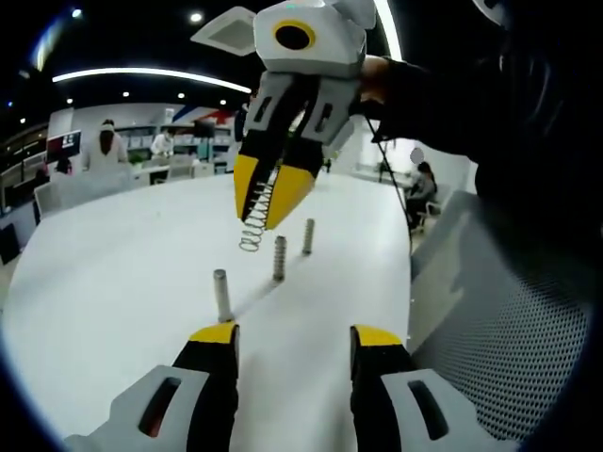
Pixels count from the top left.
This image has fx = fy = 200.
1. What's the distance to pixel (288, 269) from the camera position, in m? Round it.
About 0.28 m
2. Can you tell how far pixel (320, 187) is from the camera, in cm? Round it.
About 103 cm
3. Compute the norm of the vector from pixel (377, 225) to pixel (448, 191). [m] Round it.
About 3.33 m
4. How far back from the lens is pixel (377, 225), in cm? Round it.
About 52 cm
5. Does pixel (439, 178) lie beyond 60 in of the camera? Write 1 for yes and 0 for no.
1
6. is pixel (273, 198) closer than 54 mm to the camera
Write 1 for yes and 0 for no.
0
